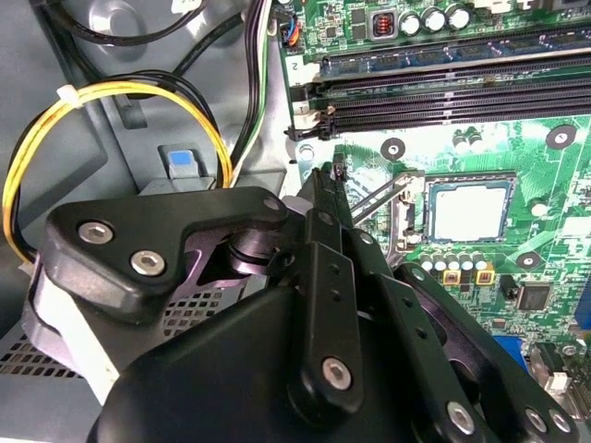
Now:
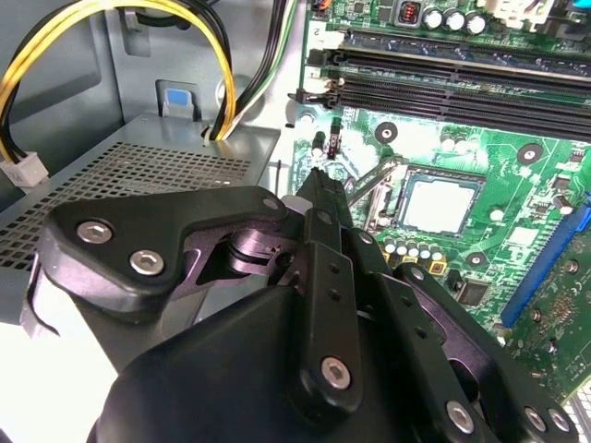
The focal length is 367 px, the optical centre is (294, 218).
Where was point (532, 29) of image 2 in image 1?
[525, 7]
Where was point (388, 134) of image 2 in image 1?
[395, 150]
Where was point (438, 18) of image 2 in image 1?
[415, 23]
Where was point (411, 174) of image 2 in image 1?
[430, 186]
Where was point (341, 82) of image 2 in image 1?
[330, 110]
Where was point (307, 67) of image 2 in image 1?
[294, 103]
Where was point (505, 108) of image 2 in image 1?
[517, 96]
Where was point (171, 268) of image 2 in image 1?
on the gripper
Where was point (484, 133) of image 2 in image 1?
[501, 126]
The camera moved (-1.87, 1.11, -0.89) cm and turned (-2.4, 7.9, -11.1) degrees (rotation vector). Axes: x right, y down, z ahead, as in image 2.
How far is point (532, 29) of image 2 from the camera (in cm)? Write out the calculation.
In image 1: (525, 7)
Lens distortion: small
With the camera's turn undone = (525, 7) rotated by (2.4, -7.9, 11.1) degrees = (498, 45)
Disparity in x = 498 - 532 = -34 px
Pixels from centre = 498 - 294 = 204 px
Depth = (focal length · move right - pixels from centre · move ahead) / disparity = (367 · (-1.87) - 204 · (-0.89)) / (-34) = (-686.29 - (-181.56)) / (-34) = -504.73 / (-34) = 14.8 cm
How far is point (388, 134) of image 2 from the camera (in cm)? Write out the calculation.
In image 1: (395, 150)
Lens distortion: small
With the camera's turn undone = (395, 150) rotated by (2.4, -7.9, 11.1) degrees = (355, 152)
Disparity in x = 355 - 388 = -33 px
Pixels from centre = 355 - 294 = 61 px
Depth = (focal length · move right - pixels from centre · move ahead) / disparity = (367 · (-1.87) - 61 · (-0.89)) / (-33) = (-686.29 - (-54.29)) / (-33) = -632 / (-33) = 19.2 cm
